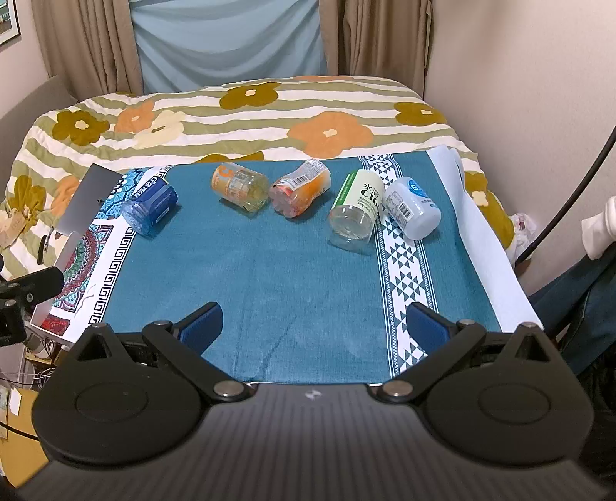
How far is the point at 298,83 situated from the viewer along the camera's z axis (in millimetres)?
1141

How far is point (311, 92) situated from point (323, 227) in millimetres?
899

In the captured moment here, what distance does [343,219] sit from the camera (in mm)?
372

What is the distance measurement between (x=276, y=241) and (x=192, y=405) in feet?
1.168

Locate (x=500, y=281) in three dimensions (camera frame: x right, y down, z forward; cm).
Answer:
(22.0, 4.9, 28.2)

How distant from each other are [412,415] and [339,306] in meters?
0.294

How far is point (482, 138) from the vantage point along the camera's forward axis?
0.907 m

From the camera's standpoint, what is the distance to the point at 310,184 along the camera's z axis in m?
0.407

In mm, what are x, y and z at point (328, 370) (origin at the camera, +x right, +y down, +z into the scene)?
(17, 142, 288)

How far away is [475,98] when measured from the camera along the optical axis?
0.886 meters

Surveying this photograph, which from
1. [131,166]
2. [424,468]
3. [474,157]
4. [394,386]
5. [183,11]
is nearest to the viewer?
[424,468]

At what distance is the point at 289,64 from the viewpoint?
4.664ft

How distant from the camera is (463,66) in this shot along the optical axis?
903 mm

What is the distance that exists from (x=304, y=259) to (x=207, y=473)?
35.0cm

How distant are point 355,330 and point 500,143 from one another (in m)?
0.894

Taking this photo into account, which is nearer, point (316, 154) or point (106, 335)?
point (106, 335)

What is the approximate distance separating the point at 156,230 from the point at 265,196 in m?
0.191

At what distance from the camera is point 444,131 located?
33.33 inches

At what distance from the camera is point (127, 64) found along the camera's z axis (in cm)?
116.8

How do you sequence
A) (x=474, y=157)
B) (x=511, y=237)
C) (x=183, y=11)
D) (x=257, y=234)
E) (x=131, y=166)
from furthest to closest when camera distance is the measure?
1. (x=183, y=11)
2. (x=131, y=166)
3. (x=474, y=157)
4. (x=511, y=237)
5. (x=257, y=234)

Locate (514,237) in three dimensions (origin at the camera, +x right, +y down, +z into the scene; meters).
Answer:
(0.504, -0.006, 0.589)

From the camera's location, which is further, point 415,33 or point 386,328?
point 415,33

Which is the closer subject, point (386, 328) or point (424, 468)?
point (424, 468)
